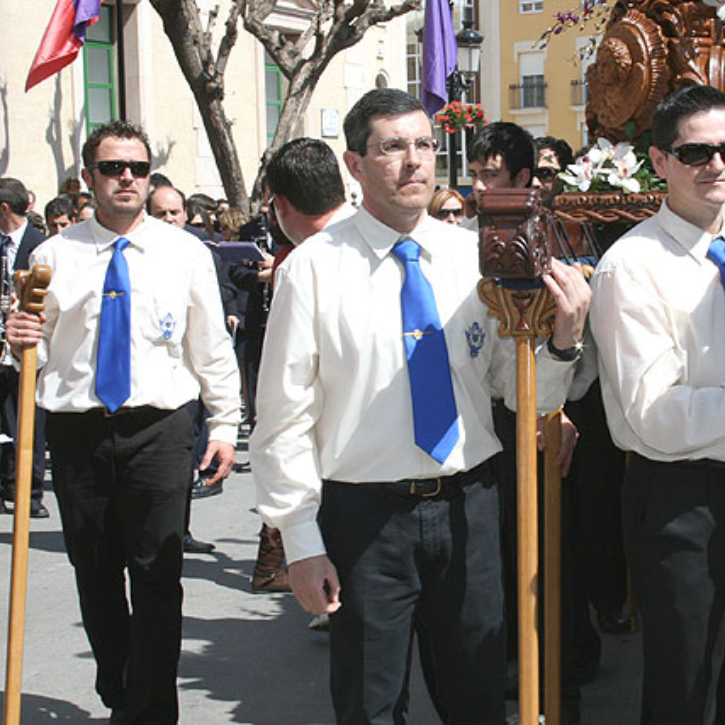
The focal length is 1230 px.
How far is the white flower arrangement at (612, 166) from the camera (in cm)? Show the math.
Opposite edges: (562, 180), (662, 182)
Real span: about 39.2 cm
Span in the image = sqrt((662 - 562)^2 + (182 - 180)^2) = 100 px
Depth = focal length * real span / span in the image = 1230 * 39.2 / 100 = 482.2 cm
